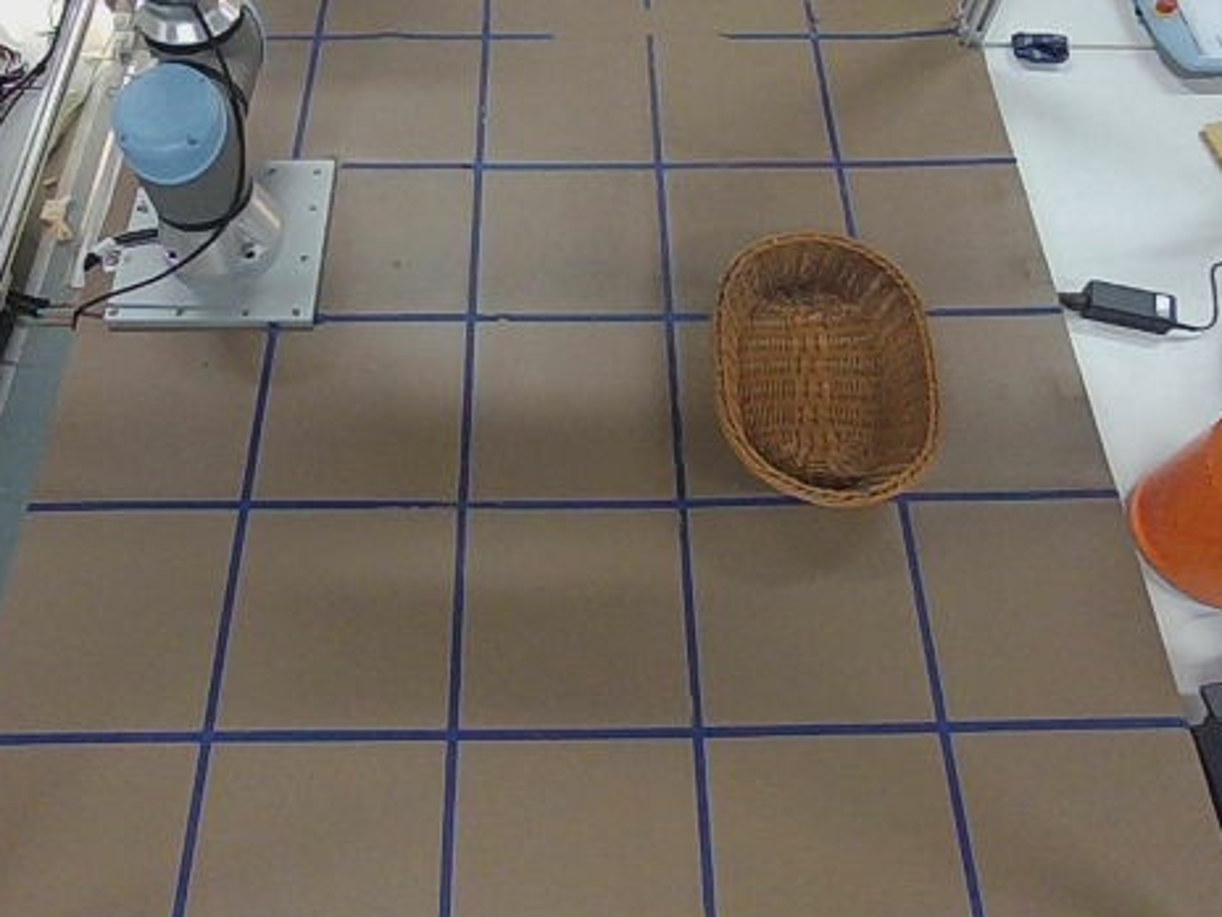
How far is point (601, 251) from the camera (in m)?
1.23
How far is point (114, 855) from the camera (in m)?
0.90
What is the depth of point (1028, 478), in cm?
107.1
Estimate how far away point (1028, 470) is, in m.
1.08
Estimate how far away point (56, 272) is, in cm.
219.5
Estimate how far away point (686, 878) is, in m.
0.89
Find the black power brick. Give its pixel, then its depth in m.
(1096, 299), 1.265 m
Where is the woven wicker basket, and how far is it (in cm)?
(825, 343), 114.1 cm
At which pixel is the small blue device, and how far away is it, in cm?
(1033, 46), 149.7 cm
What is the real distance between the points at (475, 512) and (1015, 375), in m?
0.65
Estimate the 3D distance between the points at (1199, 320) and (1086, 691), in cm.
57.9
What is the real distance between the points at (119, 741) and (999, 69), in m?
1.48
